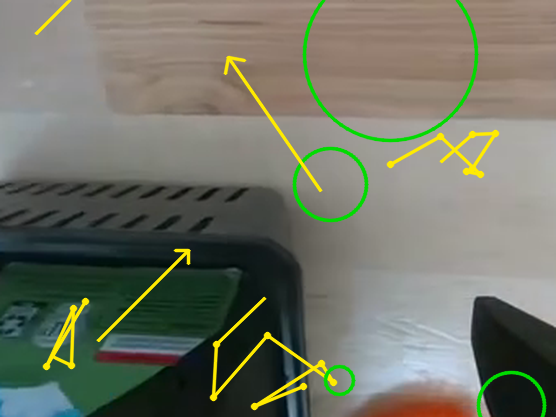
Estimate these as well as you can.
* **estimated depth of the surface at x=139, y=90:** 13.7 centimeters
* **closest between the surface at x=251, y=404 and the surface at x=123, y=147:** The surface at x=251, y=404
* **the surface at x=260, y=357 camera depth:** 8.2 centimeters
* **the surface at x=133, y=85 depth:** 13.7 centimeters
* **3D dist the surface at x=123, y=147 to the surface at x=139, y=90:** 1.7 centimeters
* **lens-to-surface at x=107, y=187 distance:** 14.2 centimeters
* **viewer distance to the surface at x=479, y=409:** 15.9 centimeters
